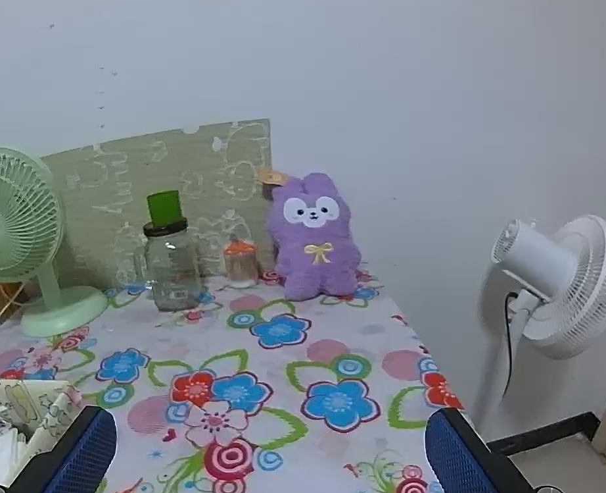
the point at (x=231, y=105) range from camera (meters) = 0.685
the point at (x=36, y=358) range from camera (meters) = 0.500
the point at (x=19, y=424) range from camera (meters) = 0.288
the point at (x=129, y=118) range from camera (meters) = 0.664
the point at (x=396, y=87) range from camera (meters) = 0.707
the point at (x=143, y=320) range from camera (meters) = 0.600
